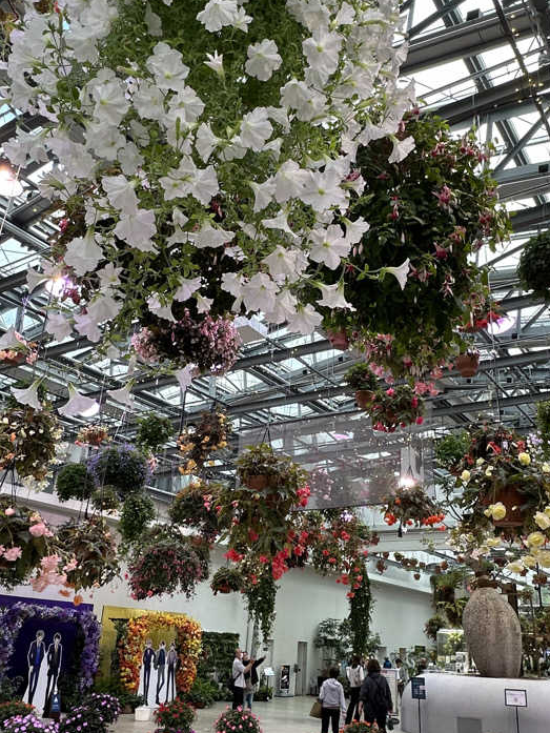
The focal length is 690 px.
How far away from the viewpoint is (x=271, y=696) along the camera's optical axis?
21.3 metres

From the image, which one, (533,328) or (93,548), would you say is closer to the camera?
(93,548)

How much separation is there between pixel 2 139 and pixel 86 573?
15.9 feet

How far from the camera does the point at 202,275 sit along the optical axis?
60.9 inches

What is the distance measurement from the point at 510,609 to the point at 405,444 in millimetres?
7153

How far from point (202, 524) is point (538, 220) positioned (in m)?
5.71

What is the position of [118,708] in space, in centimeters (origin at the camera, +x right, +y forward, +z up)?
(-204, 921, -445)

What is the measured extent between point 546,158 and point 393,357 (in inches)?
299

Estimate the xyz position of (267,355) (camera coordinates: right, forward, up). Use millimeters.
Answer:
(-127, 12593, 200)

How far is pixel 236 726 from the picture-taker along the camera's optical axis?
10070 millimetres

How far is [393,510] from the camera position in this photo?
8.72m

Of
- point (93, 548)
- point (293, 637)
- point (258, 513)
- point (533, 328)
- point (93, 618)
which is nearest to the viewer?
point (258, 513)

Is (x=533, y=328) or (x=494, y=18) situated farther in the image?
(x=533, y=328)

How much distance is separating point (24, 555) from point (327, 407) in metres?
12.7

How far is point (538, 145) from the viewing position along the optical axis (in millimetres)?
8476

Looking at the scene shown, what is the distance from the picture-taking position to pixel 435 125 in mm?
2000

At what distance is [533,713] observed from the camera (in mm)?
12289

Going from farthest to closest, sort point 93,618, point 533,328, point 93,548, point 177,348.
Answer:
point 93,618
point 533,328
point 93,548
point 177,348

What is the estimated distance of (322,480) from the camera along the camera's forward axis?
8.46 meters

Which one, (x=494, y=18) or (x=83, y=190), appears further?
(x=494, y=18)

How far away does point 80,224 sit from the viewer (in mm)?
1486

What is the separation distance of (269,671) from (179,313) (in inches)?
853

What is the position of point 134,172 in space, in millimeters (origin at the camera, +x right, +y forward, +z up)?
(-204, 1002, 282)
